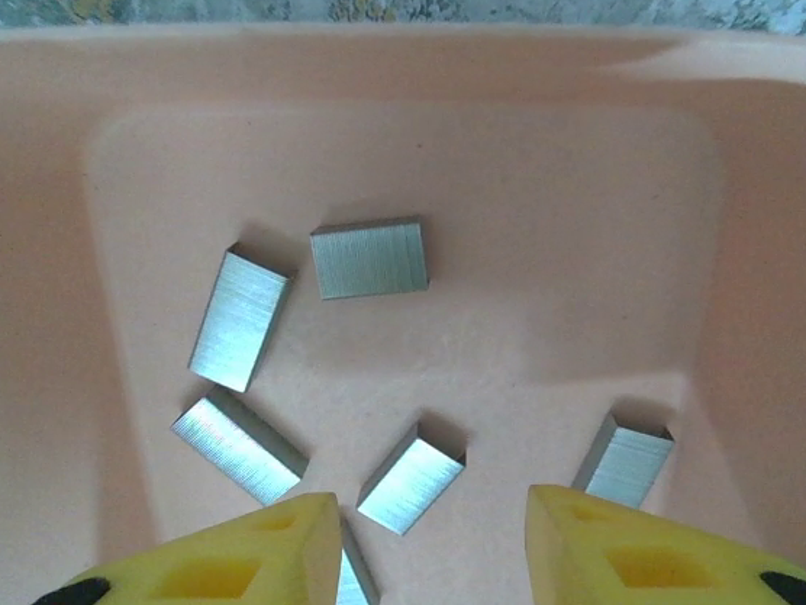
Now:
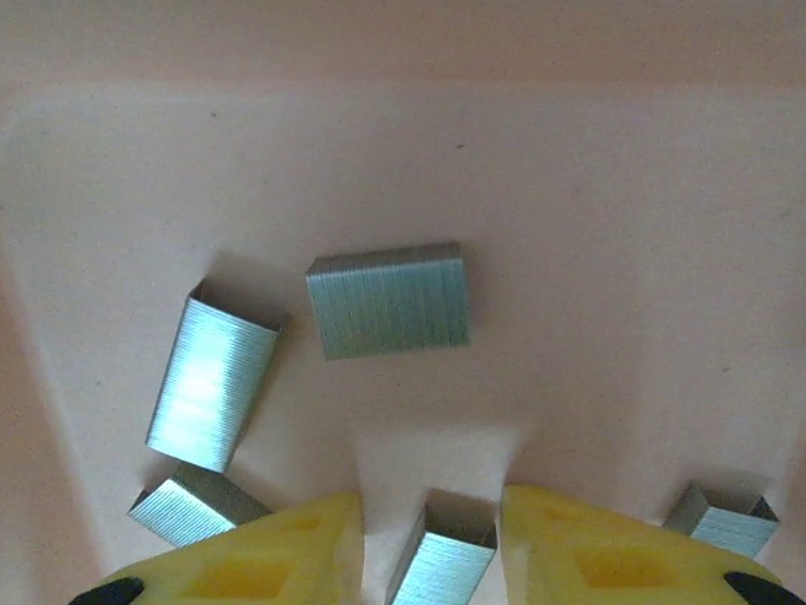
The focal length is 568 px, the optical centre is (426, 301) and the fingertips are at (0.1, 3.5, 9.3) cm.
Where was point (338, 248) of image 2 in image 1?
[333, 218]
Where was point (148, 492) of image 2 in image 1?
[187, 409]
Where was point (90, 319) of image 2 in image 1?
[153, 271]
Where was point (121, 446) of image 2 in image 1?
[168, 371]
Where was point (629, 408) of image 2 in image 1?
[555, 345]
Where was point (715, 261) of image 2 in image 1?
[607, 232]
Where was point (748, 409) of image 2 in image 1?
[644, 349]
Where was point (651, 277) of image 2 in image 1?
[562, 244]
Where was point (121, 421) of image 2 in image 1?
[169, 352]
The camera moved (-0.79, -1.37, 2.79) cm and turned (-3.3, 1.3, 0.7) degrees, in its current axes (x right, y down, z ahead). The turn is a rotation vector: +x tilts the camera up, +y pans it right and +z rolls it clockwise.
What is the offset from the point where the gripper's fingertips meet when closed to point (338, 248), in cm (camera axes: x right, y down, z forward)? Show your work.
In image 1: (333, 218)
Lens distortion: small
Without the rotation = (333, 218) rotated by (3.3, -1.3, -0.7) degrees = (317, 185)
Parallax in y = 185 - 248 = -63 px
Pixels from centre = 185 - 301 = -116 px
Depth = (focal length * move down - pixels from centre * move ahead) / parallax = (568 * (-1.37) - (-116) * 2.79) / (-63) = (-778.16 - (-323.64)) / (-63) = -454.52 / (-63) = 7.2 cm
Right of the camera = (x - centre x) * depth / focal length = (338 - 426) * 7.2 / 568 = -1.1 cm
Down from the camera = (y - centre y) * depth / focal length = (248 - 301) * 7.2 / 568 = -0.7 cm
From the fingertips = (right, down, depth) - fingertips = (-1.1, -0.7, 7.2) - (0.1, 3.5, 9.3) = (-1.2, -4.2, -2.1) cm
Would the fingertips close on that exact spot? no
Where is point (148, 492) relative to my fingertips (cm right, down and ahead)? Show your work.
In image 1: (187, 409)
Lens distortion: small
Without the rotation = (187, 409) rotated by (3.3, -1.3, -0.7) degrees = (175, 379)
Parallax in y = 379 - 492 = -113 px
Pixels from centre = 379 - 301 = 78 px
Depth = (focal length * move down - pixels from centre * move ahead) / parallax = (568 * (-1.37) - 78 * 2.79) / (-113) = (-778.16 - 217.62) / (-113) = -995.78 / (-113) = 8.8 cm
Right of the camera = (x - centre x) * depth / focal length = (148 - 426) * 8.8 / 568 = -4.3 cm
Down from the camera = (y - centre y) * depth / focal length = (492 - 301) * 8.8 / 568 = 3.0 cm
From the fingertips = (right, down, depth) - fingertips = (-4.3, 3.0, 8.8) - (0.1, 3.5, 9.3) = (-4.4, -0.5, -0.5) cm
Would the fingertips close on that exact spot? maybe
